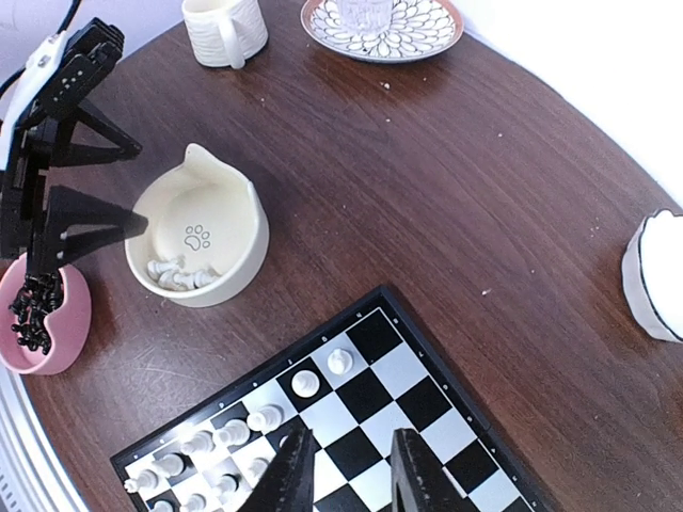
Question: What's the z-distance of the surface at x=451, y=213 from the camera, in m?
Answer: Approx. 0.321 meters.

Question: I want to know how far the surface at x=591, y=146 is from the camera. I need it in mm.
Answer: Approx. 352 millimeters.

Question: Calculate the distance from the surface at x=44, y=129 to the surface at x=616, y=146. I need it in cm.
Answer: Approx. 56.1 centimeters.

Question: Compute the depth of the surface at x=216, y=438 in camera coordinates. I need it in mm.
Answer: Approx. 237 millimeters.

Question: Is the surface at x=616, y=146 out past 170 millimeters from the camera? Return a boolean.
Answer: True

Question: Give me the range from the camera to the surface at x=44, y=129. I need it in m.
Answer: Approx. 0.158 meters.

